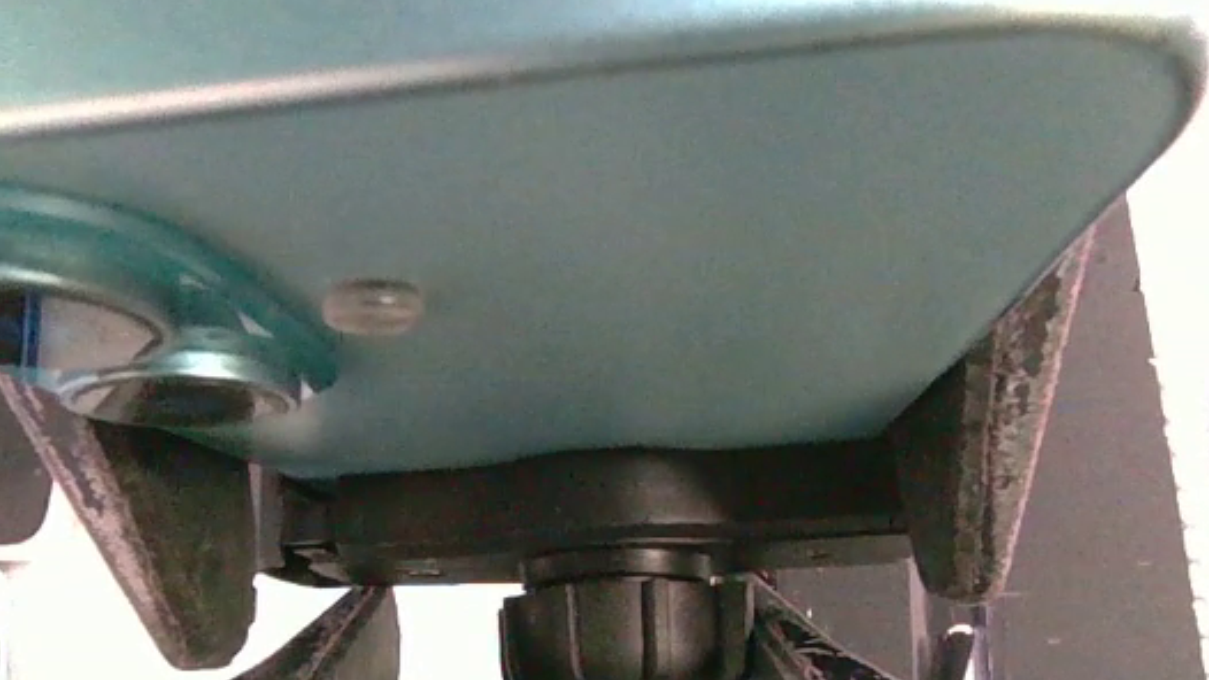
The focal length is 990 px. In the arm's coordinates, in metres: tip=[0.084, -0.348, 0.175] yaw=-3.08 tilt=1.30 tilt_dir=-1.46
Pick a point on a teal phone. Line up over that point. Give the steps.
Teal phone: at (442, 191)
Going straight down, the gripper lands at: (551, 588)
Error right in the picture ≈ 0.013 m, ignoring height (the point only appears left of the landing spot because of the viewpoint)
Error up in the picture ≈ -0.010 m, ignoring height (the point only appears above the landing spot because of the viewpoint)
Picture right, in the arm's axes = (cos(yaw), sin(yaw)) = (cos(-3.08), sin(-3.08)) = (-0.998, -0.062)
Picture up, in the arm's axes = (-sin(yaw), cos(yaw)) = (0.062, -0.998)
Move = error right × picture right + error up × picture up = 0.013 × (-0.998, -0.062) + (-0.010) × (0.062, -0.998) = (-0.014, 0.009) m
New position = tip + move = (0.084, -0.348) + (-0.014, 0.009) = (0.070, -0.339) m
Length of the move = √((-0.014)² + 0.009²) = 0.017 m
Lined up before the move (within 0.02 m)? 0.017 < 0.02, so yes
